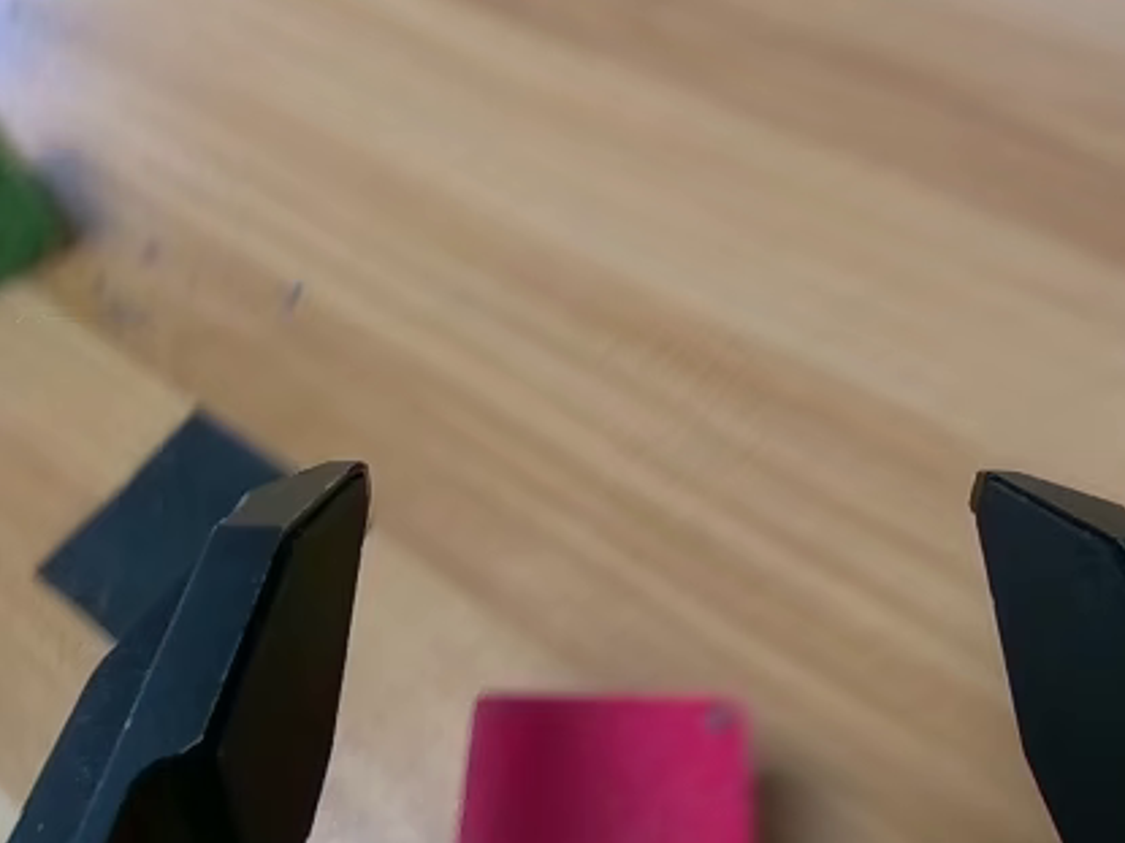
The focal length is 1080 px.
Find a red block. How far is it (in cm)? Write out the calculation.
Position in the image: (614, 795)
Opposite edges: (462, 811), (757, 811)
Size in the image = 757 - 462 = 295 px
Actual size ~ 4.0 cm
Depth = focal length * actual size / size in the image = 1080 * 4.0 / 295 = 14.6 cm
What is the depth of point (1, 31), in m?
0.33
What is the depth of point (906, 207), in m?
0.24
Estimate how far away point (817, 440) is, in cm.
21.3
